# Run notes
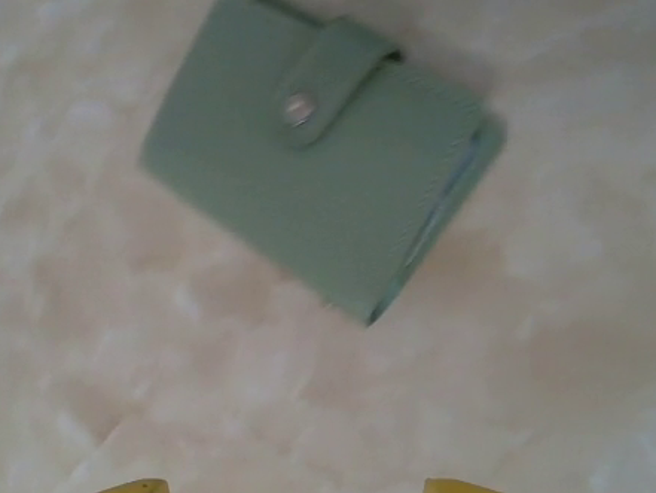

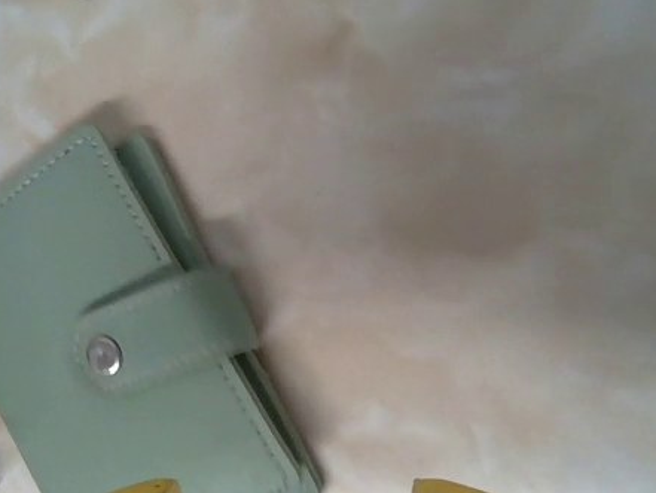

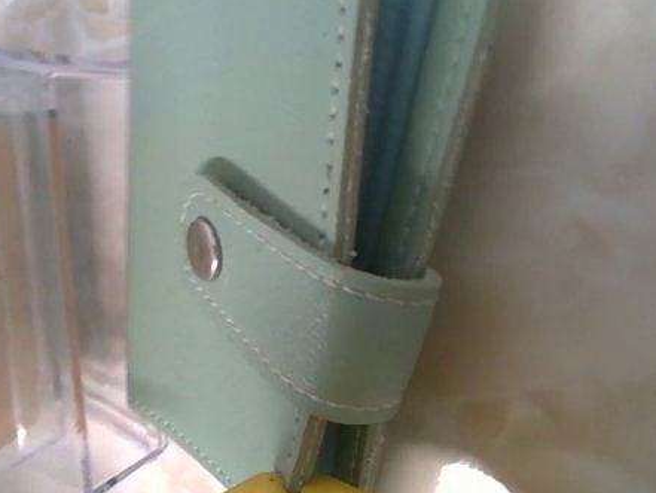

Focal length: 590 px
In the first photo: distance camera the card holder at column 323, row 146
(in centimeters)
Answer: around 19.2 centimetres
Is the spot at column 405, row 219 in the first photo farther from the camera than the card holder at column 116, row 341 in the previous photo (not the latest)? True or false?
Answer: true
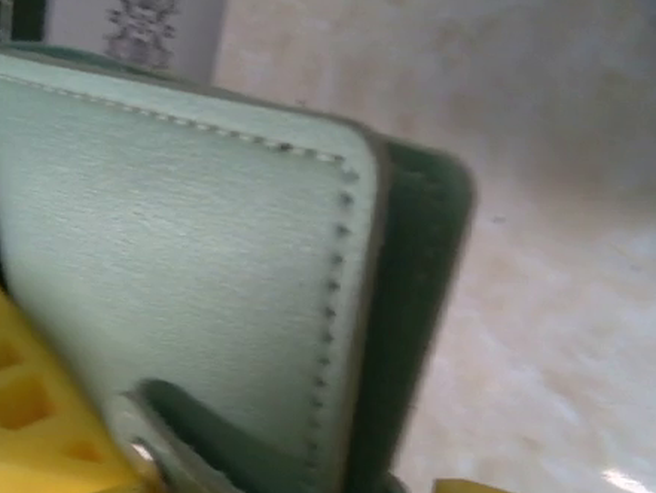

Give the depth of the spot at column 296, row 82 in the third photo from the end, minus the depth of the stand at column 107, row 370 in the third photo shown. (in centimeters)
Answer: -3.9 centimetres
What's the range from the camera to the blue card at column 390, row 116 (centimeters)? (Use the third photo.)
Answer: around 8.1 centimetres
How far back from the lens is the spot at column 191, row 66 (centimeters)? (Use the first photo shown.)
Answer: around 21.1 centimetres
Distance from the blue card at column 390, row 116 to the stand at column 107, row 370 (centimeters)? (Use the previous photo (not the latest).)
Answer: around 13.4 centimetres
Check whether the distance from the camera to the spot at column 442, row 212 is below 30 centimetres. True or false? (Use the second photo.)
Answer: true
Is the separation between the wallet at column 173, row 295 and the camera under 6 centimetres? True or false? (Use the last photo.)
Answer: false
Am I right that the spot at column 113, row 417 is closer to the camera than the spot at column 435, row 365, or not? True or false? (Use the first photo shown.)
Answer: false
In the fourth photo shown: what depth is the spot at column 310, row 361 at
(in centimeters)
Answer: around 6.7 centimetres
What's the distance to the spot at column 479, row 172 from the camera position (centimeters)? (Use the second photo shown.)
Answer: around 12.7 centimetres
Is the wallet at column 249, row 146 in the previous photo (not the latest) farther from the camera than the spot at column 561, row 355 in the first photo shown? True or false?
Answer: false
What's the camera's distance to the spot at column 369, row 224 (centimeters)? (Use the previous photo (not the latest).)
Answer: around 8.6 centimetres
